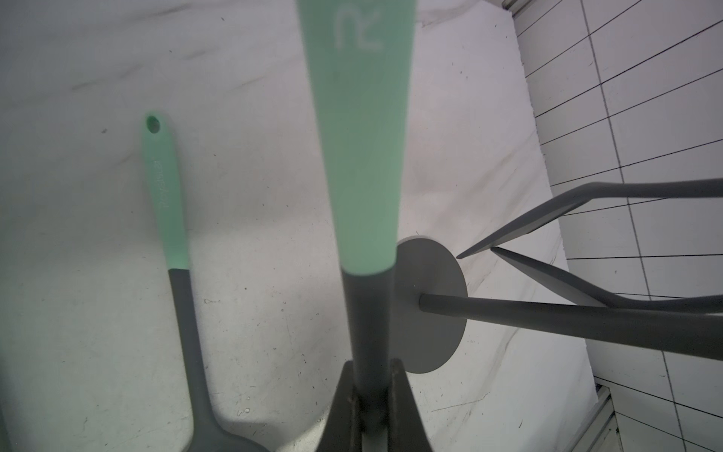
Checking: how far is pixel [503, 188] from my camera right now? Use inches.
approx. 15.7 inches
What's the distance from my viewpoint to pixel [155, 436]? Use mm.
approx. 172 millimetres
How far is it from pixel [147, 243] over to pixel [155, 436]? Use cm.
approx. 12.4 centimetres
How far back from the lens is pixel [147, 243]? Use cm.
approx. 18.1 centimetres
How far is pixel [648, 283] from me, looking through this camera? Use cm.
approx. 40.8 centimetres
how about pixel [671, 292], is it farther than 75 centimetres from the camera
no
